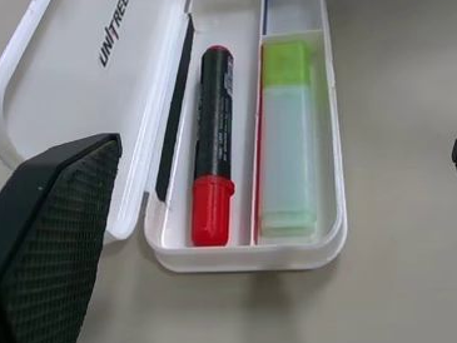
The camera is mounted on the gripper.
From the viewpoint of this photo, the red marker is 235 millimetres away.
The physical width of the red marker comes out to 17 millimetres.
